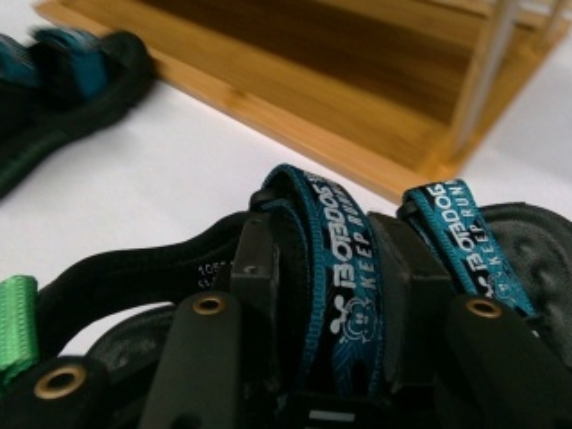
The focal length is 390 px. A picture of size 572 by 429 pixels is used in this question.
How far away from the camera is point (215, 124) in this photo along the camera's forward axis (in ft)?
0.94

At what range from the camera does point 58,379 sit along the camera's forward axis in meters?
0.06

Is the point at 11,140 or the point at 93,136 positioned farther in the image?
the point at 93,136

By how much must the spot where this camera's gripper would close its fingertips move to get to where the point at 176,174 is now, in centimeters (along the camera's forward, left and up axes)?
(14.8, 8.2, 3.3)

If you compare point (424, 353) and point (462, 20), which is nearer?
point (424, 353)

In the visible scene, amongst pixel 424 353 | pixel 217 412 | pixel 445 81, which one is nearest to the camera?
pixel 217 412

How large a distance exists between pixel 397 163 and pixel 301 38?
0.533ft

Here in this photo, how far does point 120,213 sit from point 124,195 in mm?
15

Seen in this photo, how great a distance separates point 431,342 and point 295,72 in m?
0.27

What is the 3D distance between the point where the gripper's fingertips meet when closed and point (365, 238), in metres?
0.02

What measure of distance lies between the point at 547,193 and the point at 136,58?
29.4 cm

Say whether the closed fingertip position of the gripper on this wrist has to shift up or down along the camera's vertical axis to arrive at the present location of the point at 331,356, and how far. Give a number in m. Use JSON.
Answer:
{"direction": "down", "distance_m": 0.022}

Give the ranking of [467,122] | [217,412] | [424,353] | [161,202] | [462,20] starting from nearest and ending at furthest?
[217,412] < [424,353] < [467,122] < [161,202] < [462,20]

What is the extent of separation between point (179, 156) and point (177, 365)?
232 millimetres

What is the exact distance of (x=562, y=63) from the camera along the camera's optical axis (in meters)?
0.28

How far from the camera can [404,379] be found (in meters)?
0.07

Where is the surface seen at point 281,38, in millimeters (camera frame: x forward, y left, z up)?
(337, 4, 153)

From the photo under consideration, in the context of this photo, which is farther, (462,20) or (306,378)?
(462,20)

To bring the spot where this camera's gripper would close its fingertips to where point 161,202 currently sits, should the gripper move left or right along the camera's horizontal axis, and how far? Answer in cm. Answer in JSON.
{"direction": "left", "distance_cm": 8.7}

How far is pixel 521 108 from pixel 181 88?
249mm

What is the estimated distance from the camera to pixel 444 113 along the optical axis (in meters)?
0.26

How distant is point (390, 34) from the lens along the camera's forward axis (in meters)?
0.32

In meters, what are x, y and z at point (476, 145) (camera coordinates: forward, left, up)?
(0.242, -0.119, 0.043)

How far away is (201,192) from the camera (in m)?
0.25

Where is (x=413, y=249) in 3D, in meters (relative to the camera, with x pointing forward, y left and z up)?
(0.082, -0.027, -0.007)

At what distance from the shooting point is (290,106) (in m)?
0.28

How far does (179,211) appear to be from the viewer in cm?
24.1
